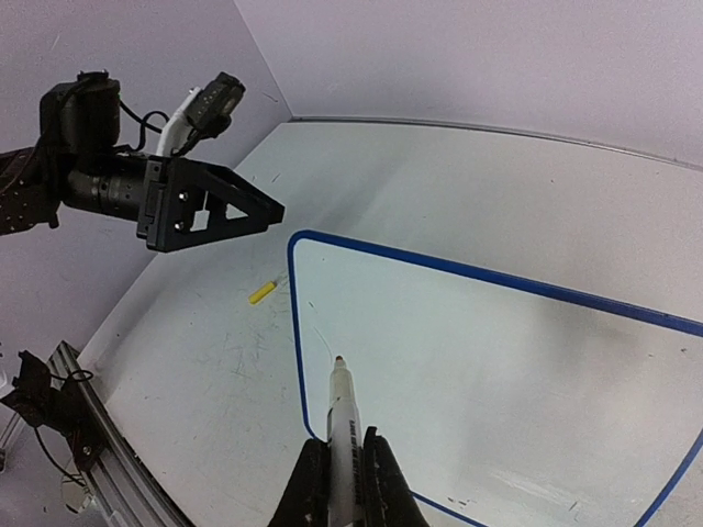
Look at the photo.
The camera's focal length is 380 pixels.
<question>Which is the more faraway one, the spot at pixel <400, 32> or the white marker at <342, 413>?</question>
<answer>the spot at pixel <400, 32></answer>
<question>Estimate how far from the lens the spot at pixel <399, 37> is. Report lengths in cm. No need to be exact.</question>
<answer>about 58 centimeters</answer>
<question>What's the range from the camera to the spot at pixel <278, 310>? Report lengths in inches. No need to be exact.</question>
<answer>about 20 inches</answer>
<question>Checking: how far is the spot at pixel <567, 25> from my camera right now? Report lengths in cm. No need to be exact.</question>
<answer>about 39 centimeters</answer>
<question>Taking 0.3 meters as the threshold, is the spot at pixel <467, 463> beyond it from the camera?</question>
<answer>no</answer>
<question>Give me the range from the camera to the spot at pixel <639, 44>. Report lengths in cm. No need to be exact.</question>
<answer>about 34 centimeters</answer>
